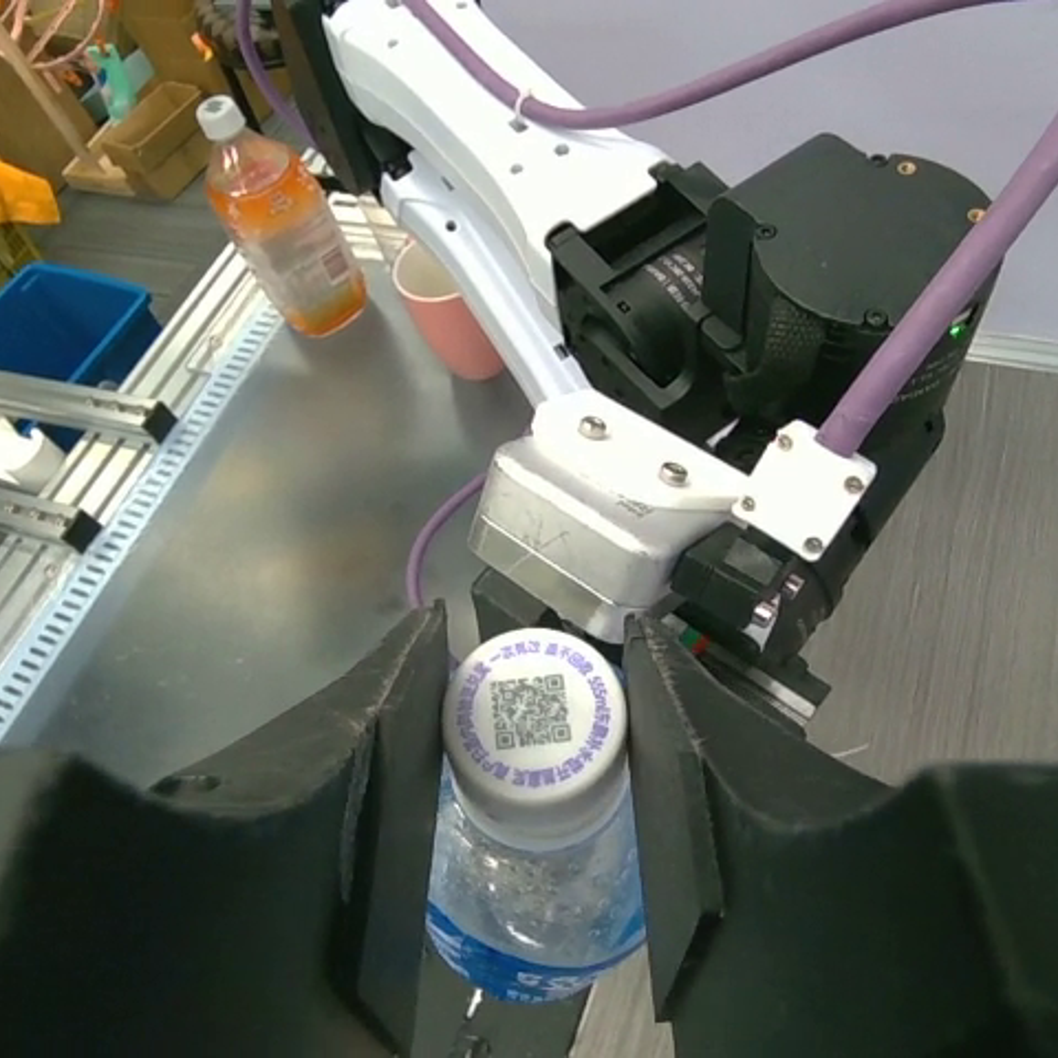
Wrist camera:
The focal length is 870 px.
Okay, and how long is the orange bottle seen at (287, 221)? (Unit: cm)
Approximately 20.4cm.
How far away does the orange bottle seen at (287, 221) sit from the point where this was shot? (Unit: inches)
Around 26.9in.
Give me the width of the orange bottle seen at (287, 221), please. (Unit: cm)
Best guess: 8.0cm.
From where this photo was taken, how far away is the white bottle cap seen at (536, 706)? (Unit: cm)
Roughly 13.0cm.
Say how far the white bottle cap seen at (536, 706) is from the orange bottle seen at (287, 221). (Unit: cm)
About 64.9cm, straight-line.
